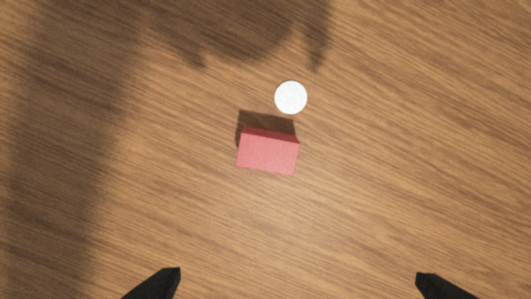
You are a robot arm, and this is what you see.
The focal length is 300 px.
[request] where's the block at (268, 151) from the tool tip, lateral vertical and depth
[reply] left 0.9 cm, up 1.0 cm and forward 12.2 cm
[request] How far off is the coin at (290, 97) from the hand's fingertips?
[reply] 15.9 cm
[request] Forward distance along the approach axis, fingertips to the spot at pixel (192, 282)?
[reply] 15.2 cm
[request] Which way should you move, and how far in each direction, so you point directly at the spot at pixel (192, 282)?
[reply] left 7.5 cm and down 11.7 cm
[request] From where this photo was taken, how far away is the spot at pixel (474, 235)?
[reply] 25.9 cm
